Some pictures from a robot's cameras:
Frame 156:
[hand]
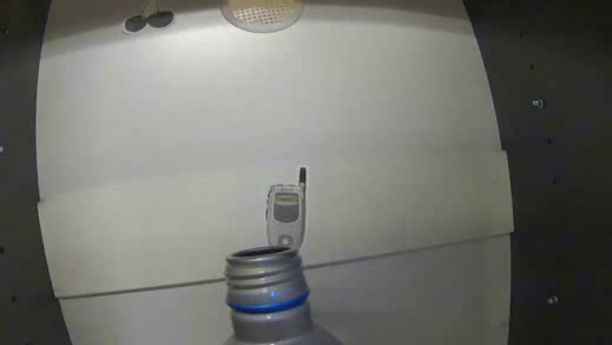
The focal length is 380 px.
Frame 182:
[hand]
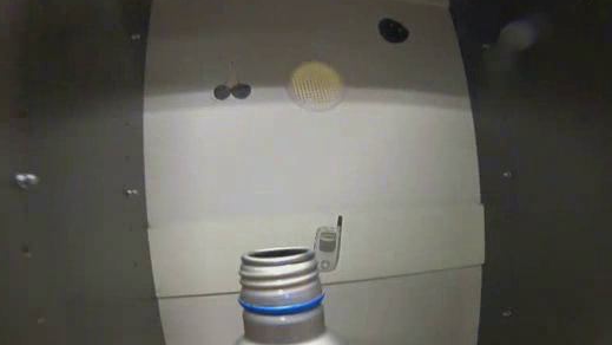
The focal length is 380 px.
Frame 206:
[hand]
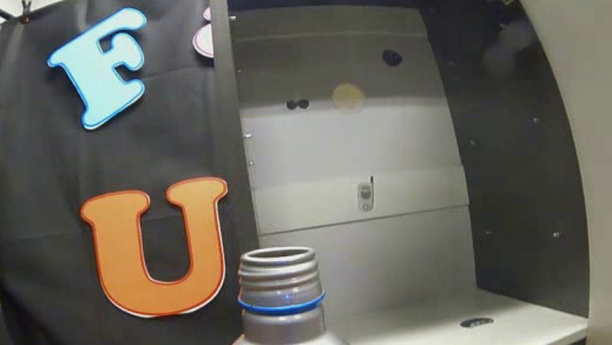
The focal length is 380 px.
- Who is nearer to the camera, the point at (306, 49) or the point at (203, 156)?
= point at (306, 49)
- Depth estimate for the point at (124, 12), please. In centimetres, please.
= 85.0
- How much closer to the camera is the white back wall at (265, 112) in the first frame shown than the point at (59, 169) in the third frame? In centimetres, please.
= 46.3
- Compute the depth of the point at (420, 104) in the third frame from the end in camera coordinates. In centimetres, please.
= 26.6
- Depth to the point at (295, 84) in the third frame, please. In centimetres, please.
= 60.5
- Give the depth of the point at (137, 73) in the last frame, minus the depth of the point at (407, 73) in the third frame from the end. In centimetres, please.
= 53.6
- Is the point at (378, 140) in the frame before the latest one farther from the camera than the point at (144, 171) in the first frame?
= yep
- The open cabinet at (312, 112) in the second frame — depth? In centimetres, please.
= 37.0
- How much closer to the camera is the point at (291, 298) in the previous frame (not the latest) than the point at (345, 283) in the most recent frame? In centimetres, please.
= 43.4
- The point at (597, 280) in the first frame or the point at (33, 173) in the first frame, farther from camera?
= point at (33, 173) in the first frame
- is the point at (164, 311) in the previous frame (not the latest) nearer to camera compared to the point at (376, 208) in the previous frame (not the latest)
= yep
